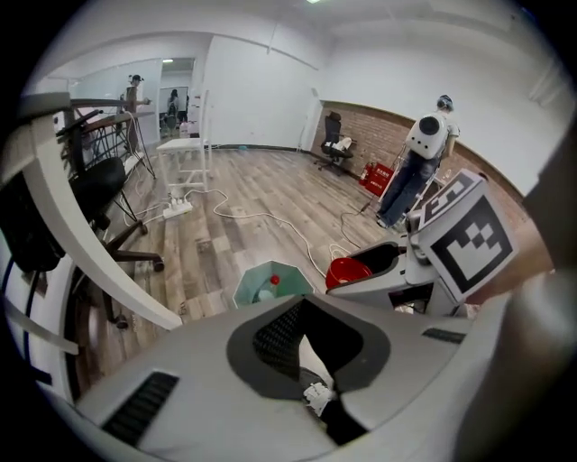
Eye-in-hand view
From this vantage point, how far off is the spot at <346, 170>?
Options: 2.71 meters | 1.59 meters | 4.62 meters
2.71 meters
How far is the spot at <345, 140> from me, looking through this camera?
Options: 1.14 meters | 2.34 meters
2.34 meters
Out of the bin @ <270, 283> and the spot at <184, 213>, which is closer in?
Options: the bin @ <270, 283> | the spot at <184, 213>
the bin @ <270, 283>
